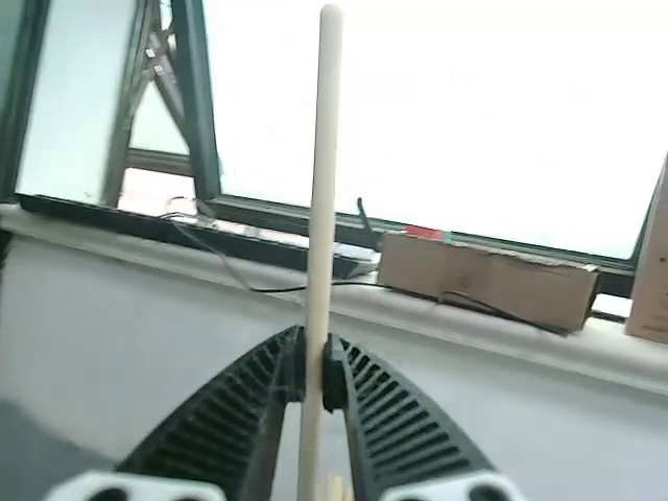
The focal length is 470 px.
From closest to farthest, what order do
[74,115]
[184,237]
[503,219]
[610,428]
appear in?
[610,428]
[184,237]
[74,115]
[503,219]

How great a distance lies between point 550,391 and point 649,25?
0.510m

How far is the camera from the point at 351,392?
10.2cm

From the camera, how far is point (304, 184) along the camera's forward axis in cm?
87.3

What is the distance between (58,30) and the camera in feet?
2.029

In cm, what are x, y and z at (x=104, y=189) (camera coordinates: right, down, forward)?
(-37.1, -9.5, 72.5)

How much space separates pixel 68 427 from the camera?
0.587 metres

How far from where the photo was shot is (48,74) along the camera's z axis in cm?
61.9

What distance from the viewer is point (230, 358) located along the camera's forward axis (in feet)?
1.665

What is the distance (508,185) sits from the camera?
73.3cm

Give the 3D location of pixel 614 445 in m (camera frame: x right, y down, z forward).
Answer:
(0.218, 0.158, 0.384)

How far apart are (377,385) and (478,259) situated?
0.977ft

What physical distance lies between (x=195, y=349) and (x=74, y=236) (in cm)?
19.7

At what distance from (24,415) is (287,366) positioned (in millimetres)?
677

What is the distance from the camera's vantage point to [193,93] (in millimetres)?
834

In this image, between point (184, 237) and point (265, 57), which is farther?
point (265, 57)

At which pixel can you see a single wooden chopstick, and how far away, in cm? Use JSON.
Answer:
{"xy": [325, 157], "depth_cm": 10.7}

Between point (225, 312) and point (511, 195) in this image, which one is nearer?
point (225, 312)
